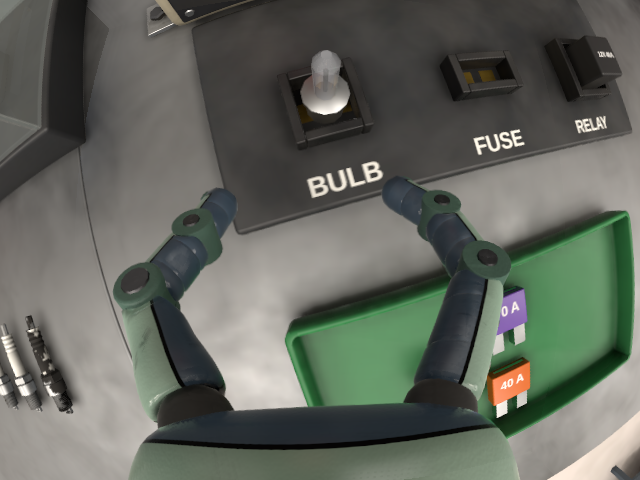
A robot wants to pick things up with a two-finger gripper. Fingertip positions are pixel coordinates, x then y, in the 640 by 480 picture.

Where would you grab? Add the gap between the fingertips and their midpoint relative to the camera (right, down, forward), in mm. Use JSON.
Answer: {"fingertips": [[37, 372], [65, 358]], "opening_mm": 51, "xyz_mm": [-210, 98, 164]}

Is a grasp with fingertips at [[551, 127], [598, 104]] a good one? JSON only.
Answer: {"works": false, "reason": "finger_hits_object"}

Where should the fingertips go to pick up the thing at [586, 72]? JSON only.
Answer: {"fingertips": [[569, 35], [597, 107]]}

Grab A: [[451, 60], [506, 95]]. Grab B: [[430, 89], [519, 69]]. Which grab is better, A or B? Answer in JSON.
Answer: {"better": "B", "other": "too_narrow"}

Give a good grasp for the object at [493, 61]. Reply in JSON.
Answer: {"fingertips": [[463, 43], [493, 115]]}

